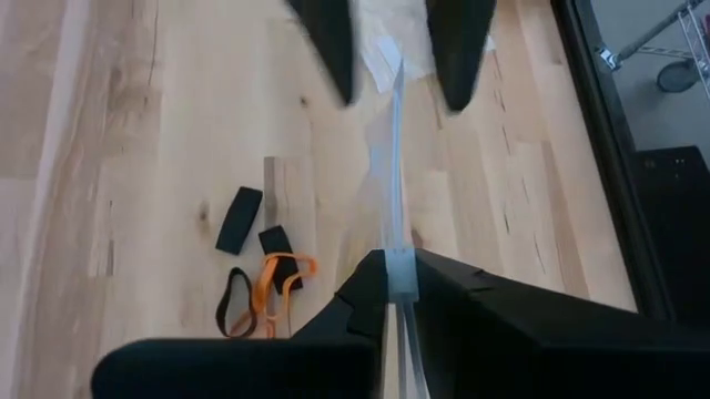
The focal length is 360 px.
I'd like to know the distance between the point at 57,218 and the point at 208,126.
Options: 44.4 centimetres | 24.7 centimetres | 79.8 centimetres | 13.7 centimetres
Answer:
13.7 centimetres
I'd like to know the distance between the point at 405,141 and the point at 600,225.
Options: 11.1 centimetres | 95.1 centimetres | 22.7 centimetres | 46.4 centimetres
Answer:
22.7 centimetres
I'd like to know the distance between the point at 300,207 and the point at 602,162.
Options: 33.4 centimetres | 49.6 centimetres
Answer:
33.4 centimetres
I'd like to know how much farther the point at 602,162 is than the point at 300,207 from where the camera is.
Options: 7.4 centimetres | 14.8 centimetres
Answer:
7.4 centimetres
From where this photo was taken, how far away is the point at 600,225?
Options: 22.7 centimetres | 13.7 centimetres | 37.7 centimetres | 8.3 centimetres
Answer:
37.7 centimetres
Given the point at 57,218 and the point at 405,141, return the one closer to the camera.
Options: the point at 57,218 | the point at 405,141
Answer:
the point at 57,218
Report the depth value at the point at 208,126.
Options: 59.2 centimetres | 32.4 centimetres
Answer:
32.4 centimetres
